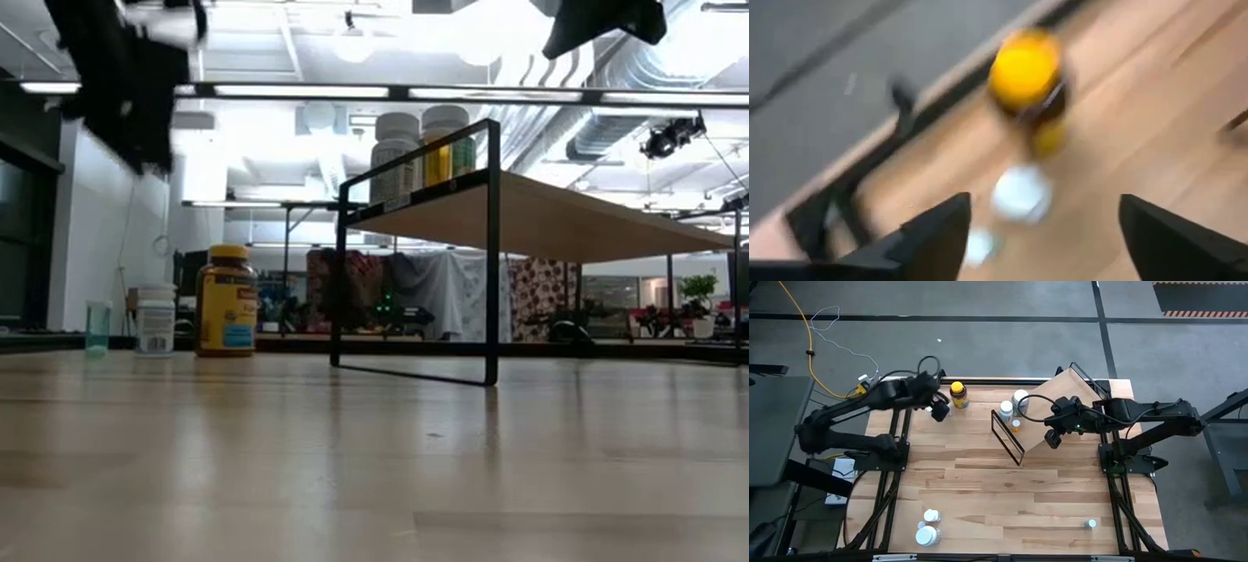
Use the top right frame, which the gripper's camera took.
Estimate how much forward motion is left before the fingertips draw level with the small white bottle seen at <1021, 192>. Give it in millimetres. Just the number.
111
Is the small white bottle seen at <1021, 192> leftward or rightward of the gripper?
left
